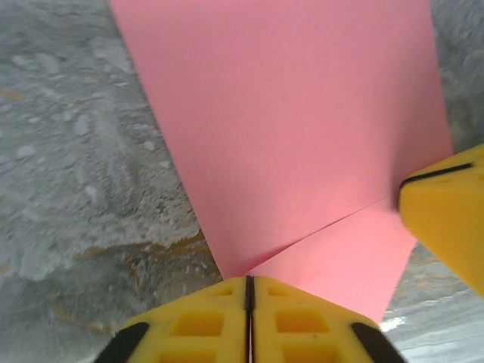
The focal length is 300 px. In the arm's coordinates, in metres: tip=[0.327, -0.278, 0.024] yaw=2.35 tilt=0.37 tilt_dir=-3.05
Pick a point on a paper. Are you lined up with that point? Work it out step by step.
Paper: at (302, 128)
Going straight down, the gripper lands at: (244, 281)
Error right in the picture ≈ 0.019 m
Error up in the picture ≈ 0.052 m
Picture right, in the arm's axes = (cos(yaw), sin(yaw)) = (cos(2.35), sin(2.35)) = (-0.703, 0.711)
Picture up, in the arm's axes = (-sin(yaw), cos(yaw)) = (-0.711, -0.703)
Move = error right × picture right + error up × picture up = 0.019 × (-0.703, 0.711) + 0.052 × (-0.711, -0.703) = (-0.050, -0.023) m
Target = tip + move = (0.327, -0.278) + (-0.050, -0.023) = (0.277, -0.301) m
Length of the move = √((-0.050)² + (-0.023)²) = 0.055 m
Lined up (within 0.02 m)? 0.055 ≥ 0.02, so no
